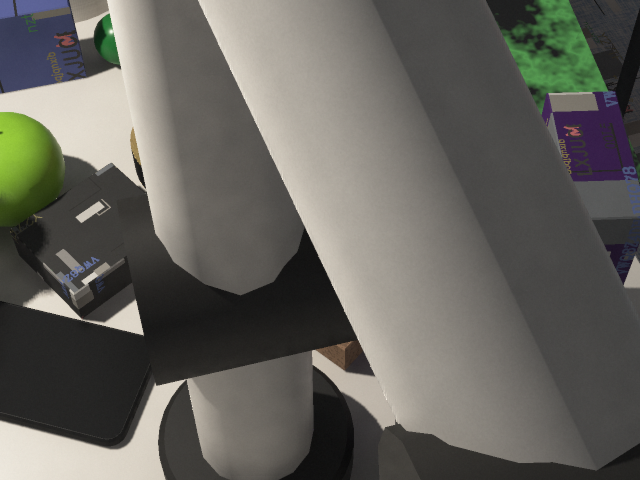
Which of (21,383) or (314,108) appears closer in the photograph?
(314,108)

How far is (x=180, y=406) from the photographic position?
2.159 feet

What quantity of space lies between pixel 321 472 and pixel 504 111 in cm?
40.5

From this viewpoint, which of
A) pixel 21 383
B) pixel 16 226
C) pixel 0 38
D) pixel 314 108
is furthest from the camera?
pixel 0 38

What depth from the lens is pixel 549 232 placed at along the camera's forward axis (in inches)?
10.22

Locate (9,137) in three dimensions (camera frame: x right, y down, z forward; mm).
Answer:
(-203, -67, 734)

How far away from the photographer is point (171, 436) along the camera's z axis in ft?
2.122

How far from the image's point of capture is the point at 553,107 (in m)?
0.591

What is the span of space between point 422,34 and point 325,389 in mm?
428

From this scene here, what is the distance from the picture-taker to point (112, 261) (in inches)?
28.57

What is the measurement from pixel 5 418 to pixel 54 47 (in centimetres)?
29.0

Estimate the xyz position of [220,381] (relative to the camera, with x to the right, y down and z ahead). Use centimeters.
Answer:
(-4.7, 6.7, 53.7)

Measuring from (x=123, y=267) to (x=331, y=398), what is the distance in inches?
6.70

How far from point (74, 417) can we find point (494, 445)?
471 mm

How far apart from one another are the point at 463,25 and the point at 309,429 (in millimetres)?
393

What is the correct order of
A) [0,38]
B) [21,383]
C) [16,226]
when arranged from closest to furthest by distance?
[21,383] → [16,226] → [0,38]

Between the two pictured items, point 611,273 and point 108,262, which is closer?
point 611,273

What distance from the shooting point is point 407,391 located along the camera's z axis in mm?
270

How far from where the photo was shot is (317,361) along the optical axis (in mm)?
716

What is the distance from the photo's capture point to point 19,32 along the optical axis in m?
0.812

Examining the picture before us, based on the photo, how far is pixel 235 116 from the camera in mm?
394

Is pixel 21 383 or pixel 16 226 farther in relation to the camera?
pixel 16 226

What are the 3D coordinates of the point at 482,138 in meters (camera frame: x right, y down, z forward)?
(0.037, -0.023, 0.259)
